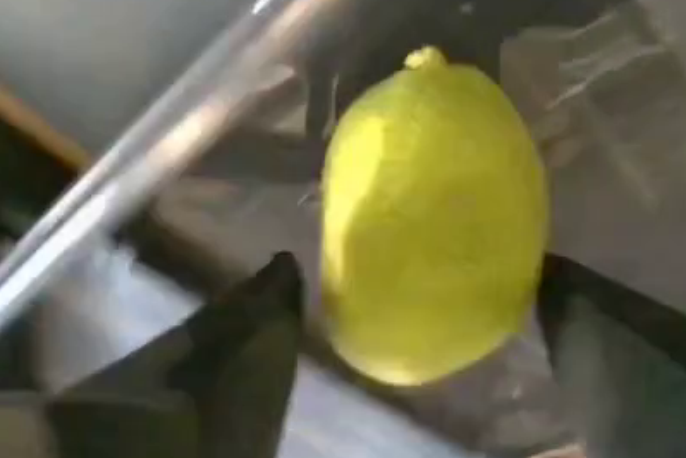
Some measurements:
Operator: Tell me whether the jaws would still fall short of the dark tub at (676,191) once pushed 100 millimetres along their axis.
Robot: no
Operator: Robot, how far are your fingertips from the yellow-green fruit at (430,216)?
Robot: 1.0 inches
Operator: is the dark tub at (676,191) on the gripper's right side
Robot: yes
